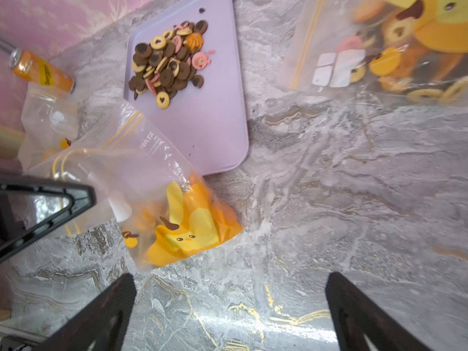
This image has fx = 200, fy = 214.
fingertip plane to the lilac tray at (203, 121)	11.1 inches
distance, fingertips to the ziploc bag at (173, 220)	5.0 inches
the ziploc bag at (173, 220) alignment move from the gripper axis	Left 2.3 inches and down 1.9 inches
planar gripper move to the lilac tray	Left 1.8 inches and up 0.3 inches
